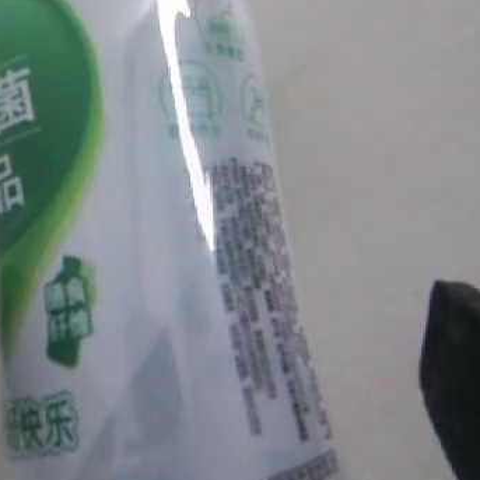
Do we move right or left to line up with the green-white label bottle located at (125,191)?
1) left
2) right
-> 1) left
